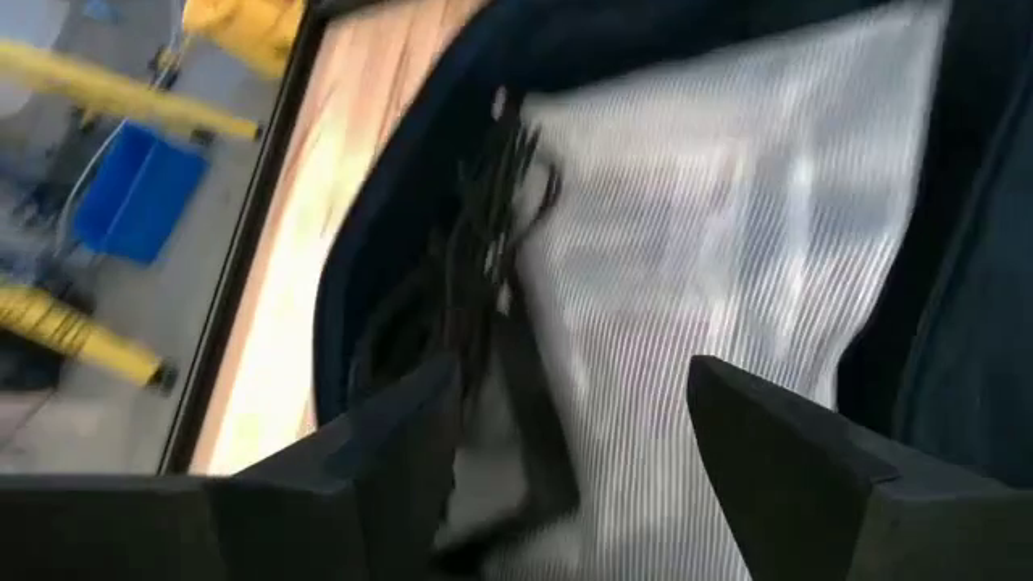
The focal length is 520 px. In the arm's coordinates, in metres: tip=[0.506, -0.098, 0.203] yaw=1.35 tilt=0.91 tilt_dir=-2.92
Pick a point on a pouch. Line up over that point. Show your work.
Pouch: at (728, 257)
Going straight down, the gripper lands at: (706, 461)
Error right in the picture: about 0.024 m
Error up in the picture: about 0.085 m
Picture right, in the arm's axes = (cos(yaw), sin(yaw)) = (cos(1.35), sin(1.35)) = (0.219, 0.976)
Picture up, in the arm's axes = (-sin(yaw), cos(yaw)) = (-0.976, 0.219)
Move = error right * picture right + error up * picture up = 0.024 * (0.219, 0.976) + 0.085 * (-0.976, 0.219) = (-0.078, 0.042) m
Target = tip + move = (0.506, -0.098) + (-0.078, 0.042) = (0.428, -0.056) m
Length of the move = sqrt((-0.078)^2 + 0.042^2) = 0.089 m
Lined up before the move (within 0.02 m)? 0.089 >= 0.02, so no
